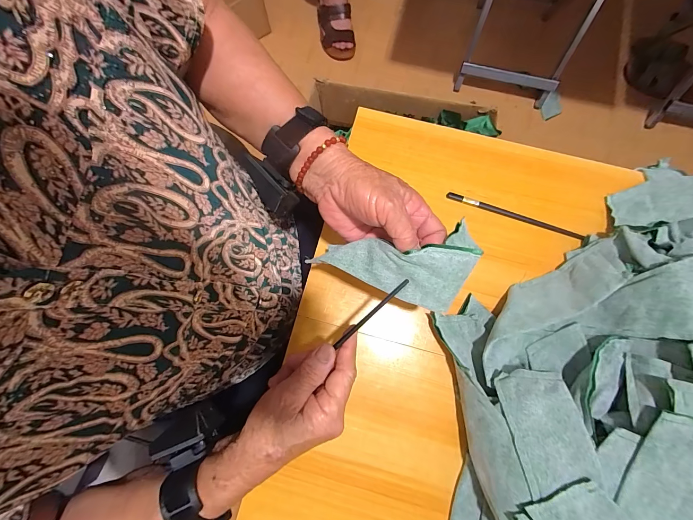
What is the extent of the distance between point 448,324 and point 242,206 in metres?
0.262

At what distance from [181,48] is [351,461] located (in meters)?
0.428

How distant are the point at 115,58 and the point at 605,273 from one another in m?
0.462

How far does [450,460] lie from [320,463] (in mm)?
144

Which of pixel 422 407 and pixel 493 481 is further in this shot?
pixel 422 407

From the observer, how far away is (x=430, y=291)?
27.6 centimetres

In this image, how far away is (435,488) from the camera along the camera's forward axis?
1.106ft

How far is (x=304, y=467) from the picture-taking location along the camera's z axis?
13.65 inches

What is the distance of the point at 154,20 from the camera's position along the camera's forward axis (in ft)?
0.693

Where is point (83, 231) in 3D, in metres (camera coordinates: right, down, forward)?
(-0.145, -0.016, 0.169)

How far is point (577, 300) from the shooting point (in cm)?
33.8

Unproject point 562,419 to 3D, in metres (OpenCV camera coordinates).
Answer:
(0.199, 0.147, 0.283)

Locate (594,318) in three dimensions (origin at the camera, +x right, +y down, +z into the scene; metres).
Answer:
(0.273, 0.064, 0.338)

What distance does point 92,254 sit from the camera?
17.7 cm

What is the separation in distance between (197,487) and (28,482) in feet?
0.362

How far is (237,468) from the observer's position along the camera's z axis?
9.91 inches

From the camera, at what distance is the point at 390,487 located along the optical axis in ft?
1.114

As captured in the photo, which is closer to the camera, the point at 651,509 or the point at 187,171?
the point at 187,171

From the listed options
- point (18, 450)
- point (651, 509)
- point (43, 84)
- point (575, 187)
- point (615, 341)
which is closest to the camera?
point (43, 84)

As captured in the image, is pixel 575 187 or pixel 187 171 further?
pixel 575 187

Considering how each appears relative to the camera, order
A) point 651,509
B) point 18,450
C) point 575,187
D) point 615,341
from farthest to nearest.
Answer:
point 575,187
point 615,341
point 651,509
point 18,450

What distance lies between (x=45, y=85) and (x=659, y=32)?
5.307 feet

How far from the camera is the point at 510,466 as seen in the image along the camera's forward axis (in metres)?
0.283
